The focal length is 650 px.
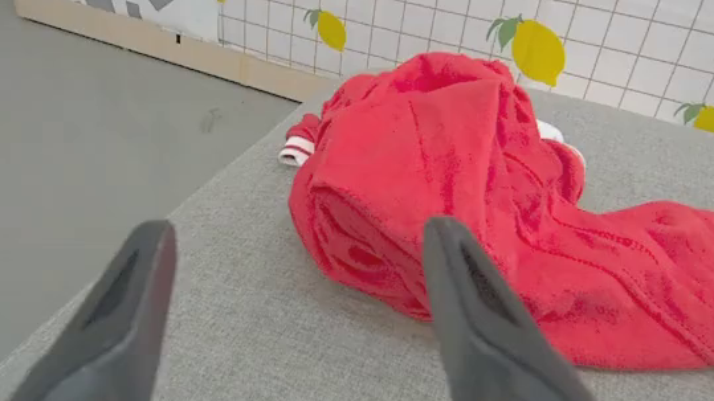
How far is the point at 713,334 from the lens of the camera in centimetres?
28.6

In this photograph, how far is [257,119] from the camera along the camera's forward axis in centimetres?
120.0

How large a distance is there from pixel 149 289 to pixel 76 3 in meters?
1.461

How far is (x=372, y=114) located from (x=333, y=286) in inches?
3.44

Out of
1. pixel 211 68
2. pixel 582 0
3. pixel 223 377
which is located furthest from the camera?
pixel 211 68

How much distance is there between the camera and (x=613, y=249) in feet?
0.958

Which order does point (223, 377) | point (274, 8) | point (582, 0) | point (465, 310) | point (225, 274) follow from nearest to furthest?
point (465, 310) → point (223, 377) → point (225, 274) → point (582, 0) → point (274, 8)

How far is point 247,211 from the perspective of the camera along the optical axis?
37.3 cm

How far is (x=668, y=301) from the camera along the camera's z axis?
28.6cm

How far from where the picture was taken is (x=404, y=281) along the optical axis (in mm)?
290

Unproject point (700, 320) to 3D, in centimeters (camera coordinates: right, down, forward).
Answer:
(14.1, 5.0, 28.6)

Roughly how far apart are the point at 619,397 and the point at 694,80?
81.8cm

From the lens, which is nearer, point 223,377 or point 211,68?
point 223,377

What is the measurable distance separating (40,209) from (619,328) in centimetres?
87.7

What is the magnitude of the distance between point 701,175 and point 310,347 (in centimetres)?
28.8

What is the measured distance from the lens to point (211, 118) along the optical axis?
46.86 inches

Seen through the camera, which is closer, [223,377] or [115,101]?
[223,377]

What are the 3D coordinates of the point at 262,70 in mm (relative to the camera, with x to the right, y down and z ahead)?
(-184, -254, 1246)

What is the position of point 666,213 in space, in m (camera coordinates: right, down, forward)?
(0.147, 0.006, 0.330)

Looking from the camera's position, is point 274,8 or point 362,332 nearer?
point 362,332

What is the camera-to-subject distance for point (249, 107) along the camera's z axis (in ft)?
4.046

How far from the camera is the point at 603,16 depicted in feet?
3.172

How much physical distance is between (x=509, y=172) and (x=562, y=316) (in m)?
0.064
